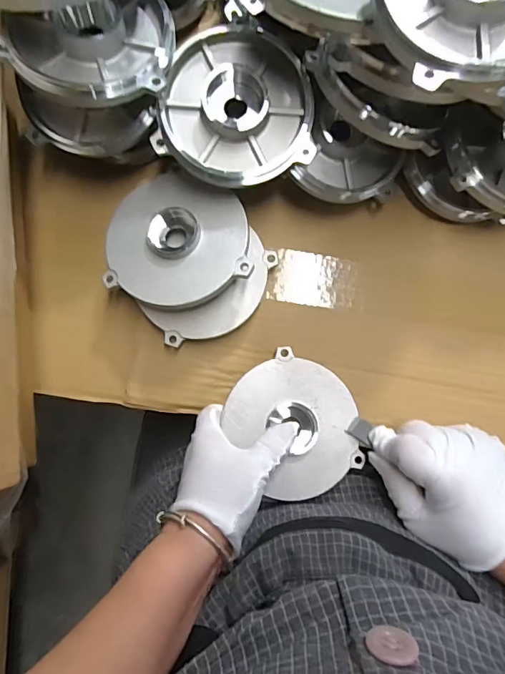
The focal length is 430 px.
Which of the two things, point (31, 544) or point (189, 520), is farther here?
point (31, 544)

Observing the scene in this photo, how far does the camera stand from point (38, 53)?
0.293 metres

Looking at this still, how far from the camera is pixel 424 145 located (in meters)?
0.313

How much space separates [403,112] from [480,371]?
0.717 feet

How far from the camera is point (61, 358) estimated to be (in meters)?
0.375

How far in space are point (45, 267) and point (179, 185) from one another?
0.466 ft

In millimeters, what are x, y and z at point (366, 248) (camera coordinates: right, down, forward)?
(102, -79, 387)

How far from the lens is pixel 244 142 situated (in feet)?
1.062

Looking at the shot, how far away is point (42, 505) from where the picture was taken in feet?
3.536

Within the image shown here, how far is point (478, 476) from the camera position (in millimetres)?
294

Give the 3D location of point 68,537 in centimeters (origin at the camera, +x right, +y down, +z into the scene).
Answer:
(-45.1, 49.1, 106.2)

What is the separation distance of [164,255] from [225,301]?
62 mm

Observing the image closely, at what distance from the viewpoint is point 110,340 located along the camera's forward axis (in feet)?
1.250

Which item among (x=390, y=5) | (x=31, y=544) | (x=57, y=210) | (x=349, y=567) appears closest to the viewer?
(x=390, y=5)

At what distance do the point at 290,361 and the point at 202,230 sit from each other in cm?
12.8

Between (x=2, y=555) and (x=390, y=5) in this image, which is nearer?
(x=390, y=5)

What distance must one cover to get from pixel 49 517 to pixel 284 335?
3.217ft

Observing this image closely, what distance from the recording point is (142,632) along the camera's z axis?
248 millimetres

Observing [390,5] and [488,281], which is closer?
[390,5]

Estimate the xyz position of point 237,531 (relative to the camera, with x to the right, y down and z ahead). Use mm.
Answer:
(-10, 129, 288)

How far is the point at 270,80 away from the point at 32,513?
1.124 m

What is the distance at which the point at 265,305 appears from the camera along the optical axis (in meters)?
0.377

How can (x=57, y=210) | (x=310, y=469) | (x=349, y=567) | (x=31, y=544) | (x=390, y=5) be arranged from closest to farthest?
(x=390, y=5) < (x=349, y=567) < (x=310, y=469) < (x=57, y=210) < (x=31, y=544)
